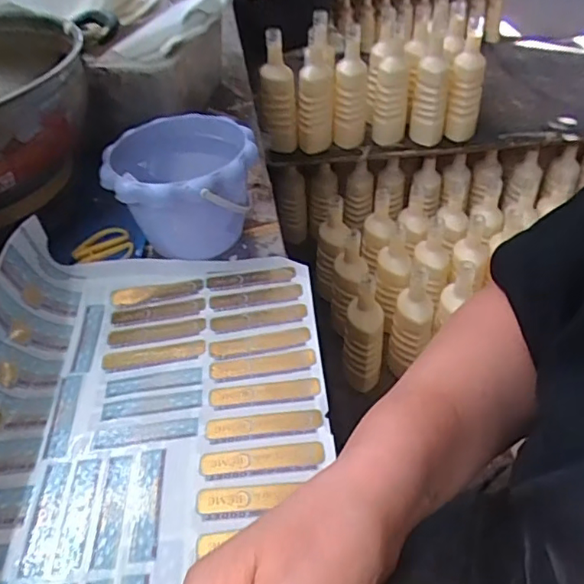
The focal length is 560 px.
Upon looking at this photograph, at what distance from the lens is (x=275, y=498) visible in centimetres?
40.3

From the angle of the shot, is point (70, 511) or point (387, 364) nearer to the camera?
point (70, 511)

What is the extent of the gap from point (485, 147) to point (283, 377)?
1.10m

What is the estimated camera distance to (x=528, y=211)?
4.233 feet

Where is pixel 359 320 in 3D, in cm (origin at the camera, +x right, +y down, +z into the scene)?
(12.8, 5.4, 105.1)

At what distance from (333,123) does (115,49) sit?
2.359 ft

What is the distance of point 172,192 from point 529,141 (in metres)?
1.14

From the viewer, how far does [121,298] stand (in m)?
0.56

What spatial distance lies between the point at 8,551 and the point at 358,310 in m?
0.77

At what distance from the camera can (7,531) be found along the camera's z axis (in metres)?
0.40

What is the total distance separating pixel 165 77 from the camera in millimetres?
687

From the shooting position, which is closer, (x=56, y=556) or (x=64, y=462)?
(x=56, y=556)

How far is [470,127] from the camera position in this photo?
4.576ft

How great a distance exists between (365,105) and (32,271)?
1039mm

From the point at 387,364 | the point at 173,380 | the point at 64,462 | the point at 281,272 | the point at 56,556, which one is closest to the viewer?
the point at 56,556

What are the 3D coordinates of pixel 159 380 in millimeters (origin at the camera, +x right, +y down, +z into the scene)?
(-117, 78, 491)

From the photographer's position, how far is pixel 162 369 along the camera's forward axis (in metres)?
0.50

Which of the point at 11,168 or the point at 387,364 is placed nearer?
the point at 11,168

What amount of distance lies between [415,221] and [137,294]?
867mm

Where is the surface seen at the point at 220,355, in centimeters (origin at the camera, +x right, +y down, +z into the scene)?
(-6.5, 5.8, 50.8)

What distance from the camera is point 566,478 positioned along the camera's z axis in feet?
0.79

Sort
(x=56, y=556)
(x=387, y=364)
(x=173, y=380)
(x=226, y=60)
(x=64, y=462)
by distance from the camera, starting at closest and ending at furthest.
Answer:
(x=56, y=556) < (x=64, y=462) < (x=173, y=380) < (x=226, y=60) < (x=387, y=364)

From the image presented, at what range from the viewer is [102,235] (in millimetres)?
629
